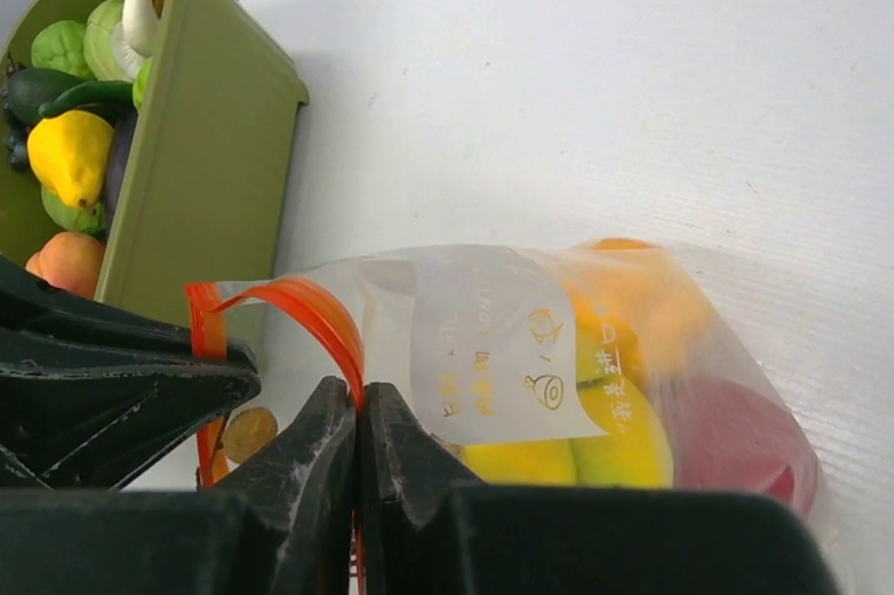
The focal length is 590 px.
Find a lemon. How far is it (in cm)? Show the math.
Location: (67, 143)
Edges: (27, 148), (106, 165)
Size in the image = √((106 − 27)² + (165 − 148)²) = 81 px
Real size ≈ 6.3 cm
Depth = focal length × real size / size in the image = 590 × 6.3 / 81 = 45.9 cm
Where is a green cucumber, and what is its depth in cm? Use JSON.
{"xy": [100, 92], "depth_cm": 45.2}
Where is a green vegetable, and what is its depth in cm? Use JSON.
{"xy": [55, 51], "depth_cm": 52.4}
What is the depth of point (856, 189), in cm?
29.0
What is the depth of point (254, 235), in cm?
47.5
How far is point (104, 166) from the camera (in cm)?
47.3
